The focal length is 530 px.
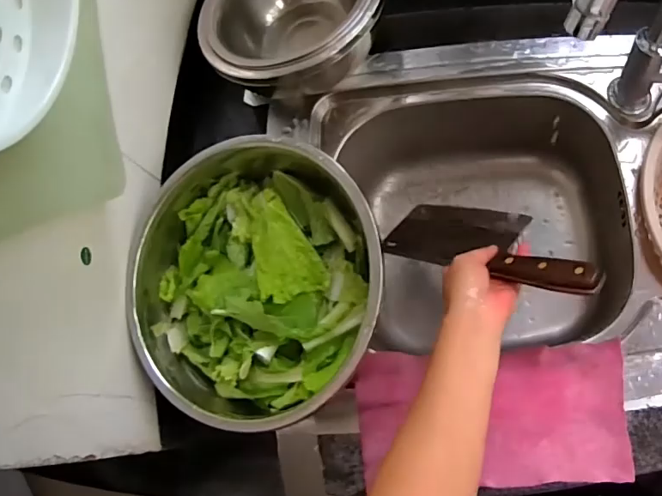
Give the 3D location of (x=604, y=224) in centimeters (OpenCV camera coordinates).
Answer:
(36.6, -3.1, 64.5)

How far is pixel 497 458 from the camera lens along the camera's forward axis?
0.494m

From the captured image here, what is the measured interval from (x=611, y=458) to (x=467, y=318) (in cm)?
22.2

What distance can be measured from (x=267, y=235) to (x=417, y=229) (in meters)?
0.197

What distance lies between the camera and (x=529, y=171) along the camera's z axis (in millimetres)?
694

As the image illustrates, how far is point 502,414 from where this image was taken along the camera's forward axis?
0.504 metres

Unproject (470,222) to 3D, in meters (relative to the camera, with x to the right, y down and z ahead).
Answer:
(0.157, -0.029, 0.584)

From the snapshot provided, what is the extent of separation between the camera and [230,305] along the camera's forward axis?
1.681ft

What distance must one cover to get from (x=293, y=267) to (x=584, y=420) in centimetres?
33.0

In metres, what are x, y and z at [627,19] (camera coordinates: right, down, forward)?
(0.370, -0.306, 0.566)

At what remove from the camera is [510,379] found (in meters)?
0.511

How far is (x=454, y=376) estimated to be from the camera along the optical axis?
41.3 centimetres

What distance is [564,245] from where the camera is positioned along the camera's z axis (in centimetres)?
70.5

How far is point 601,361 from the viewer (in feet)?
1.584

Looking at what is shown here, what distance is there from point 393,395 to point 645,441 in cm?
27.0

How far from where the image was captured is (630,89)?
50.7cm
